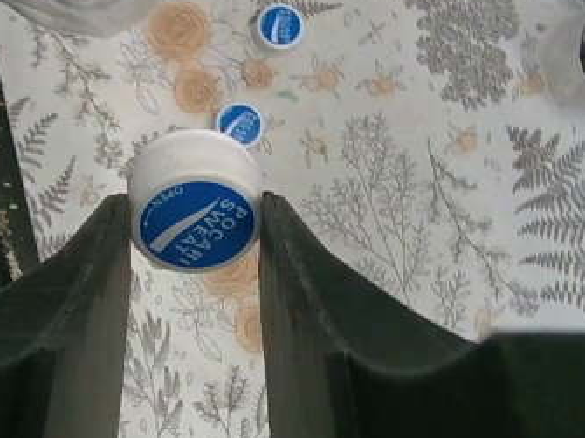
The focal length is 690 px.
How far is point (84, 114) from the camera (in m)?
0.420
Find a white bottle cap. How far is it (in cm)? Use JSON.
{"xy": [194, 184], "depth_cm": 13.9}
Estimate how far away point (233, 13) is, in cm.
43.3
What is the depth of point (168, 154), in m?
0.145
